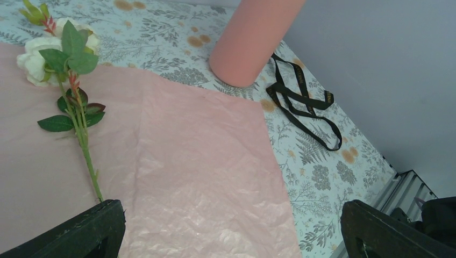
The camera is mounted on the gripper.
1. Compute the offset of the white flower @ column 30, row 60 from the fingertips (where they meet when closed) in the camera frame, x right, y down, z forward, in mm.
(-277, -129, 225)
